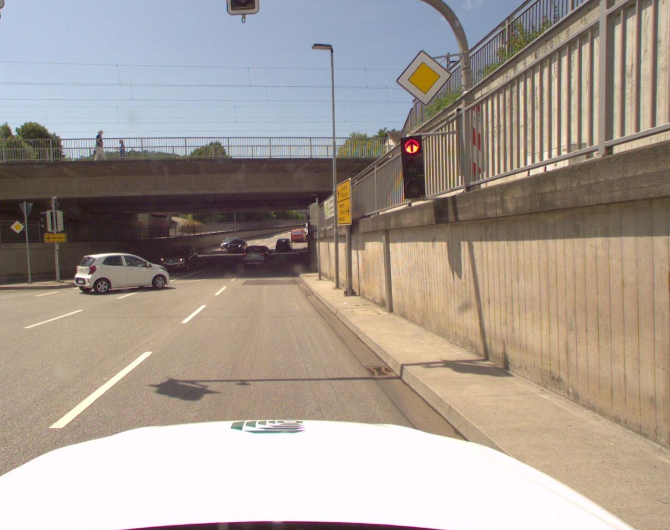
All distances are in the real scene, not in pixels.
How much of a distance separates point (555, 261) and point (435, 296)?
3.08 m

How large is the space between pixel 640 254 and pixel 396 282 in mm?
6171

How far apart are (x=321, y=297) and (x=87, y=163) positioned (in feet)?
54.0

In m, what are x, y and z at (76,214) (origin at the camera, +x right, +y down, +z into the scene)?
(-21.00, -4.04, 32.73)

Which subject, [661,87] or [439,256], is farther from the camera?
[439,256]

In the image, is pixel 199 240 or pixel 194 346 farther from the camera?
pixel 199 240

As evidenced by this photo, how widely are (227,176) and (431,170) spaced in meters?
21.4

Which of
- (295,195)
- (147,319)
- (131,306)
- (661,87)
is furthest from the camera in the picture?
(295,195)

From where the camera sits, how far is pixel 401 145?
6638 mm

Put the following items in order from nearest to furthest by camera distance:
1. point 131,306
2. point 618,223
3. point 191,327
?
point 618,223 < point 191,327 < point 131,306

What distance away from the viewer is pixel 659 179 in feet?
10.3

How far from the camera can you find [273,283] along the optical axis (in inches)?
786

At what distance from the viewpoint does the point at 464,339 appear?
6505 mm

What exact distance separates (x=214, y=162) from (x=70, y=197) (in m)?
9.08

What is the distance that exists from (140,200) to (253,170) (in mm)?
8962

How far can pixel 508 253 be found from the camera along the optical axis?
5211 mm

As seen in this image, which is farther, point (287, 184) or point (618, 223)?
point (287, 184)

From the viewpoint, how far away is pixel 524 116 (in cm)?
494

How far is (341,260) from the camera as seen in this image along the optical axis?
653 inches

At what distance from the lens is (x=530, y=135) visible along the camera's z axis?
16.0 ft

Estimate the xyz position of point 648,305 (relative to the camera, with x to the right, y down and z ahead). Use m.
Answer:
(2.11, 0.27, 3.49)

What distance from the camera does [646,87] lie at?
348cm

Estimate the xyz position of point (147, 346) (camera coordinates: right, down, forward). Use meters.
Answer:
(-3.09, 1.33, 6.87)
